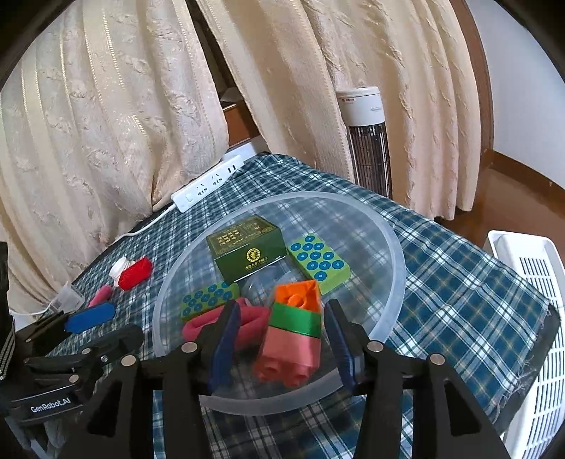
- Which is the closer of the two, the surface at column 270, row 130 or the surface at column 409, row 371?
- the surface at column 409, row 371
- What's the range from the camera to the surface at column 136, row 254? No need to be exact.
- roughly 38 centimetres
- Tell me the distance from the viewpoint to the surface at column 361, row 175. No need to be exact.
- roughly 56 centimetres
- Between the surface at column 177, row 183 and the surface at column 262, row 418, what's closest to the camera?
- the surface at column 262, row 418
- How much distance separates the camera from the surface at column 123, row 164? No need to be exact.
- roughly 36 centimetres
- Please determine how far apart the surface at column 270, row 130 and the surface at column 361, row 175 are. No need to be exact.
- roughly 27 centimetres
